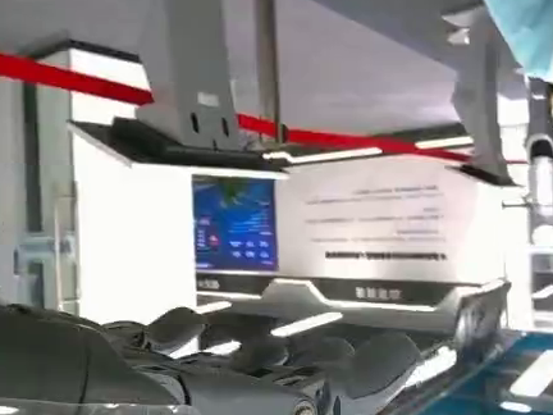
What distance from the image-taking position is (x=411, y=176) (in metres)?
7.355

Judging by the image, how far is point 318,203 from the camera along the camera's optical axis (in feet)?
26.245

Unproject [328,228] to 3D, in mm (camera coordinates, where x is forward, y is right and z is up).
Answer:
(7919, 731, -302)

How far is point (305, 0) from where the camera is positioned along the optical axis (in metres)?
2.961

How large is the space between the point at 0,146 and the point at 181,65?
114.05 inches

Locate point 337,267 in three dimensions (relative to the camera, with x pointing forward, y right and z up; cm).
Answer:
(786.1, 85.2, -84.2)

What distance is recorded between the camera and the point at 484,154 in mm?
3149

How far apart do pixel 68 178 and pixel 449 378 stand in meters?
3.464

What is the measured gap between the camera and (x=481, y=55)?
3209 millimetres

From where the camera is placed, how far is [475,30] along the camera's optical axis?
3272mm

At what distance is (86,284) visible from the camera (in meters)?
3.190

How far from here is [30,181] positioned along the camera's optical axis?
3.495 metres

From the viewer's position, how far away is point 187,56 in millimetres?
1320

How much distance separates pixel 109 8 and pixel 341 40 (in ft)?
4.934

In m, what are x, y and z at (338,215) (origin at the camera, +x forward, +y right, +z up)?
(7.847, 0.868, -0.118)
